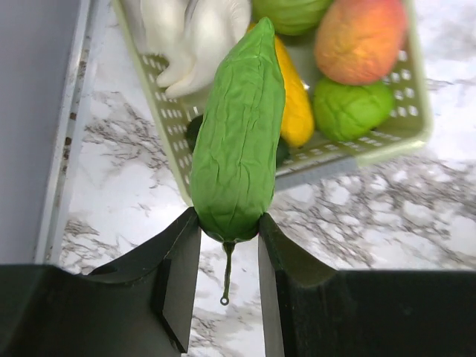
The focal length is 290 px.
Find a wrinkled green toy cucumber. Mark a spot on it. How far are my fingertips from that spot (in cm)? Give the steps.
Where the fingertips would meet: pixel (227, 218), depth ~ 14.9 cm
Wrinkled green toy cucumber: pixel (239, 133), depth ~ 13.4 cm
Forward = object depth - fingertip depth = 13.4 - 14.9 = -1.5 cm
Right of the fingertips ~ 0.6 cm
Down from the fingertips ~ -4.1 cm
Straight-line distance = sqrt(forward**2 + right**2 + down**2) = sqrt((-1.5)**2 + 0.6**2 + (-4.1)**2) = 4.4 cm
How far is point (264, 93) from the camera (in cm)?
14.0
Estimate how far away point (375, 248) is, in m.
0.335
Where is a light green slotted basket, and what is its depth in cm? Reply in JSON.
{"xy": [349, 148], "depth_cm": 25.8}
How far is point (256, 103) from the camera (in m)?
0.138
